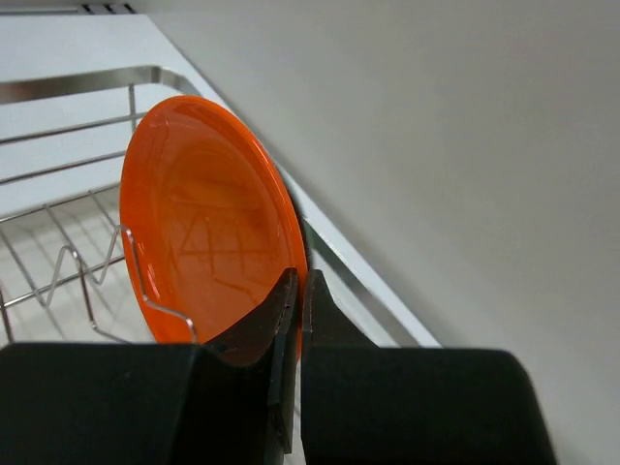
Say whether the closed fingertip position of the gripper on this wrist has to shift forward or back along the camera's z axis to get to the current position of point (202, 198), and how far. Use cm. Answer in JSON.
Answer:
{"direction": "forward", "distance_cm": 4.0}

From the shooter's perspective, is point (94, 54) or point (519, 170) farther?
point (94, 54)

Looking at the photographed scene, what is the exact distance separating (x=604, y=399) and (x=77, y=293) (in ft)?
1.335

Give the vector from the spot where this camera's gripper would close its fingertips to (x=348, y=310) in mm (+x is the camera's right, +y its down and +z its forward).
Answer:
(33, 56, 205)

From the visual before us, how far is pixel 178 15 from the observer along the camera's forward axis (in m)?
0.478

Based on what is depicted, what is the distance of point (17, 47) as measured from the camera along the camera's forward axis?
1.357 ft

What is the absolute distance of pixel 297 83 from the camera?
0.385 meters

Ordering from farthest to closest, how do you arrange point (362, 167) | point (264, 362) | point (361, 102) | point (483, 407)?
point (362, 167) → point (361, 102) → point (264, 362) → point (483, 407)

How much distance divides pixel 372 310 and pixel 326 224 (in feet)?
0.703

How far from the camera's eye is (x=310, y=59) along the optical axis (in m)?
0.361

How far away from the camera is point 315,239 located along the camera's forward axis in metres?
0.225

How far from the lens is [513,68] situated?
0.246 meters

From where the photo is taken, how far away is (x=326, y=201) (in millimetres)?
426

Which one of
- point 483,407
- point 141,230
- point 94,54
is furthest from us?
point 94,54

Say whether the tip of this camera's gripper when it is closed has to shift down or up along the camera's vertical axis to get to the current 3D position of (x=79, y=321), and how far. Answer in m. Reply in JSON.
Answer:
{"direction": "down", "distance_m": 0.043}

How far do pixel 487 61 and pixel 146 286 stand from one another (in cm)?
26.4

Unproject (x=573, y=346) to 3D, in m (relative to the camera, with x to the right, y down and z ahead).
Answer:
(0.201, 0.092, 0.296)

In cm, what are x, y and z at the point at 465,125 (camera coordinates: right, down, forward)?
(11.0, -7.8, 28.3)

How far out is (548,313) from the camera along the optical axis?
11.78 inches

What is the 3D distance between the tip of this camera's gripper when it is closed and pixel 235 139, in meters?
0.063

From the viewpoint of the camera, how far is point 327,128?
14.99 inches

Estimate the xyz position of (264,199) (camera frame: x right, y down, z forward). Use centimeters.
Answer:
(-2.3, -1.3, 16.3)

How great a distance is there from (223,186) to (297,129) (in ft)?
0.824

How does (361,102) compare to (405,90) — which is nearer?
(405,90)

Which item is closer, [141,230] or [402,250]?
[141,230]

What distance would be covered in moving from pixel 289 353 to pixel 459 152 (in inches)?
10.42

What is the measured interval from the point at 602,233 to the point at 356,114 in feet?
0.701
